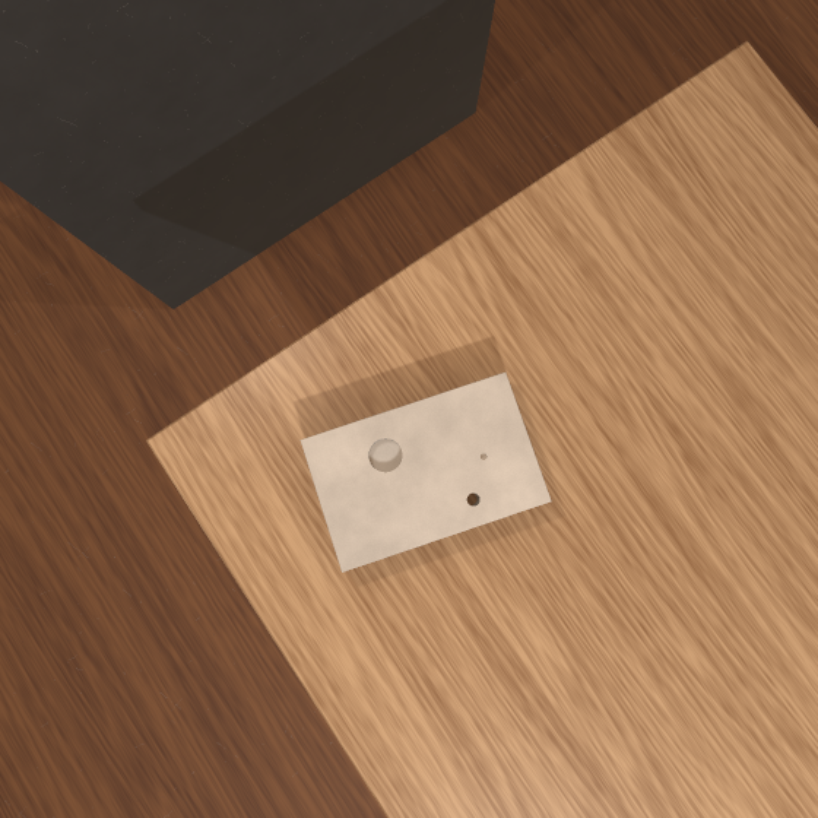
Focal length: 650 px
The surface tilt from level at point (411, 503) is 0°.
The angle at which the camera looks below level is 83°.
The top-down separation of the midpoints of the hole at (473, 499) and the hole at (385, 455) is 8.1cm.
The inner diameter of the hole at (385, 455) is 2.8cm.
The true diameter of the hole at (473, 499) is 1.1cm.
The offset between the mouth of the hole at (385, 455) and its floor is 0.7cm.
